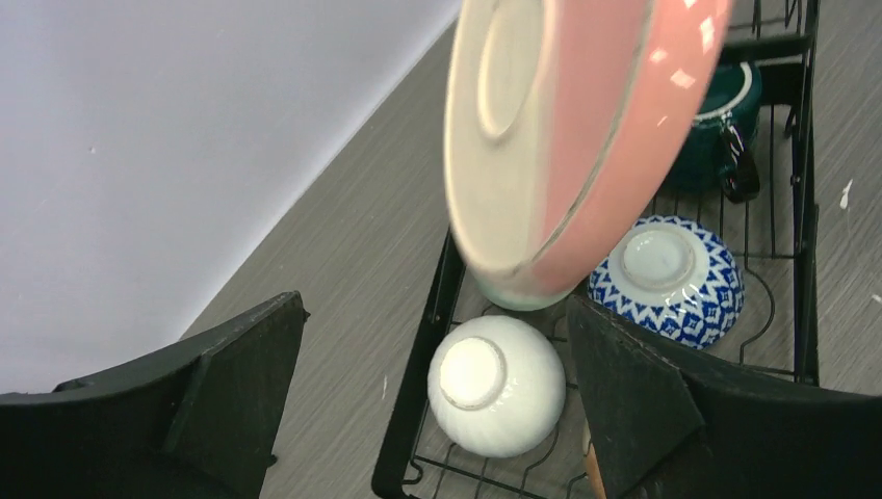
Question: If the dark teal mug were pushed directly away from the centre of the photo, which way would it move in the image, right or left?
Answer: right

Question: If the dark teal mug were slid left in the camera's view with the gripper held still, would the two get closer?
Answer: yes

